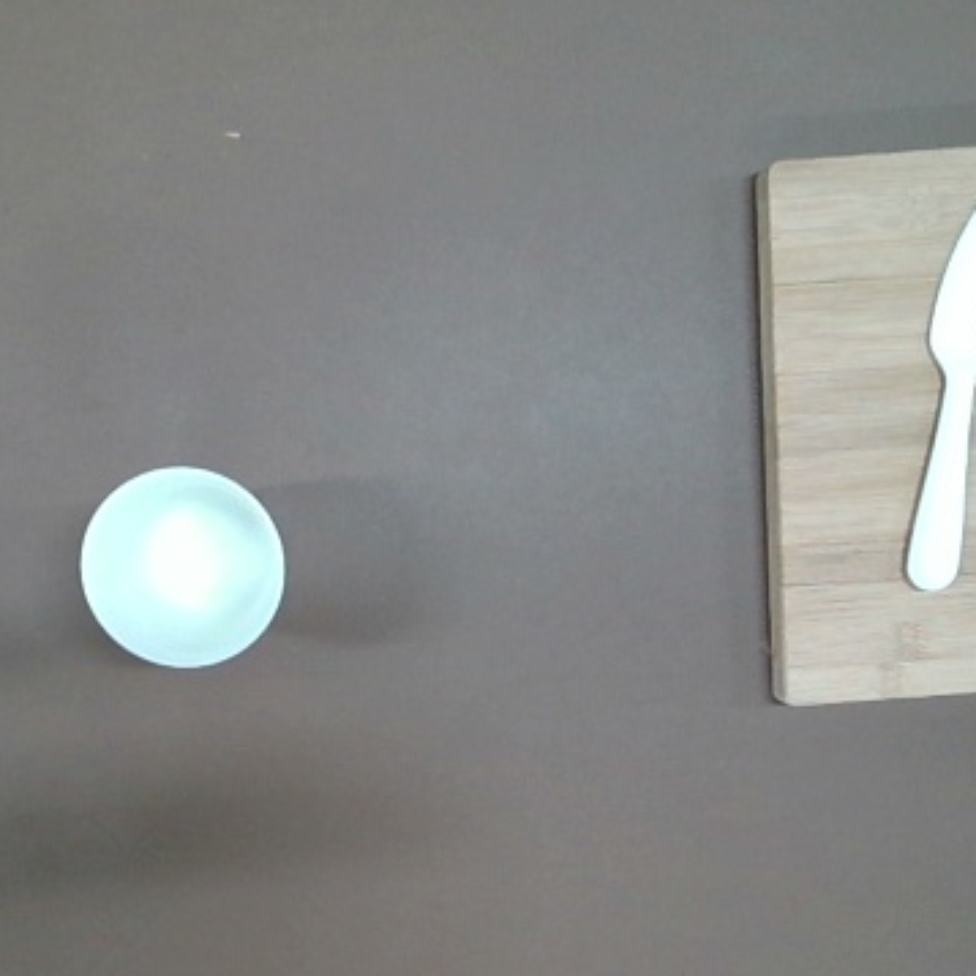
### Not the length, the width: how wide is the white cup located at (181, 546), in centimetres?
7.7 centimetres

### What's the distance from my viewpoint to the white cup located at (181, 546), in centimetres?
43.5 centimetres

